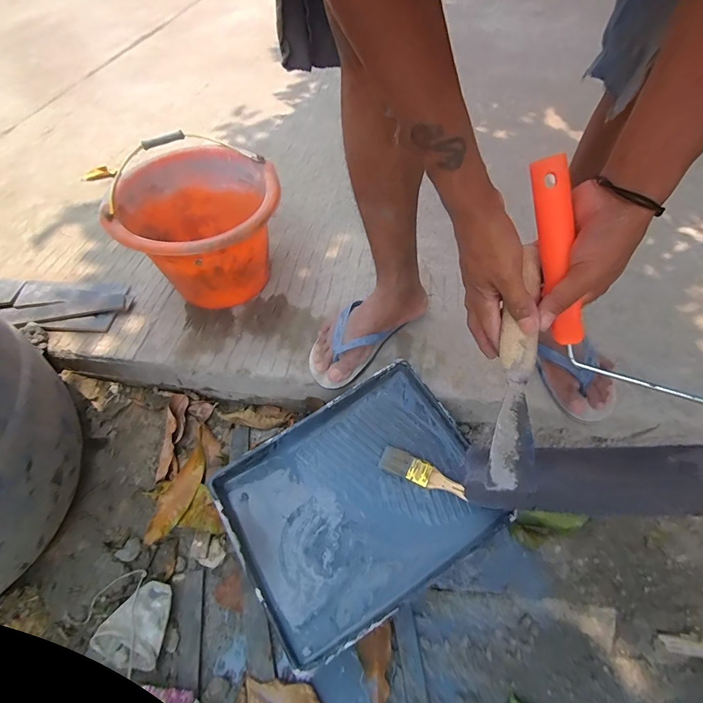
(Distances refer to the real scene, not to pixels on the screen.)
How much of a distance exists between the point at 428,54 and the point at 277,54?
1566 millimetres

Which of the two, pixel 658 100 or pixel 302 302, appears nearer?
pixel 658 100

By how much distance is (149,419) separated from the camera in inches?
28.98

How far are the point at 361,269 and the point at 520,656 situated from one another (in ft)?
2.19

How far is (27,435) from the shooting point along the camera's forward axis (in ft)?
1.60

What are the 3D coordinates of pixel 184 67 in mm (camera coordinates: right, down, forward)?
(-652, -1109, 1526)

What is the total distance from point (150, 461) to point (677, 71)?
816mm

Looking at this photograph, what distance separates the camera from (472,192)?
31.4 cm

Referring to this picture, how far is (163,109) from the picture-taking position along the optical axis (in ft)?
4.12

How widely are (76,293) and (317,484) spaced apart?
588 millimetres

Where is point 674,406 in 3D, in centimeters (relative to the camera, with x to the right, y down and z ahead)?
(49.4, 8.5, 59.9)

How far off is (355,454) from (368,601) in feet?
0.64

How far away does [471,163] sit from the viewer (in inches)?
12.24

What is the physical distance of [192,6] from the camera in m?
2.01

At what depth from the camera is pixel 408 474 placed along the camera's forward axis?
584mm

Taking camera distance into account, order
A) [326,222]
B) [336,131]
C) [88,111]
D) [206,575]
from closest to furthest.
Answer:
1. [206,575]
2. [326,222]
3. [336,131]
4. [88,111]

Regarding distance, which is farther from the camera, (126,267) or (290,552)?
(126,267)

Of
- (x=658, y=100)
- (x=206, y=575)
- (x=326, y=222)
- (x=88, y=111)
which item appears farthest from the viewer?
(x=88, y=111)

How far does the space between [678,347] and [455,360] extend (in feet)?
1.24

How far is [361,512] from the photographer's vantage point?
0.58 metres

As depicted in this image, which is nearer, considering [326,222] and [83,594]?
[83,594]

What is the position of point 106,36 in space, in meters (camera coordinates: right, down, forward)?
(-1.036, -1.331, 1.651)

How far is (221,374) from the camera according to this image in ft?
2.19
